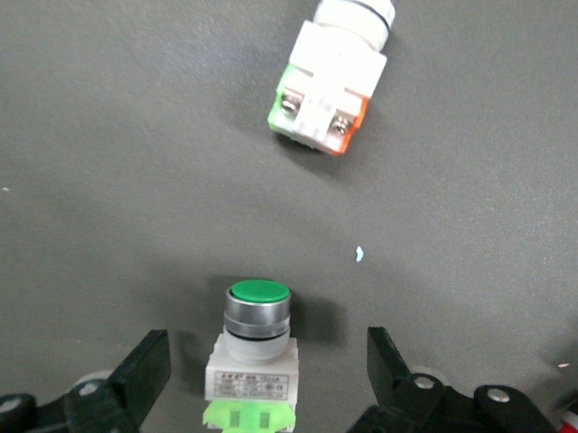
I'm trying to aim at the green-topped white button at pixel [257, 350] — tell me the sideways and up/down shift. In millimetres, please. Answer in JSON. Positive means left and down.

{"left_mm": 3, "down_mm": -13}

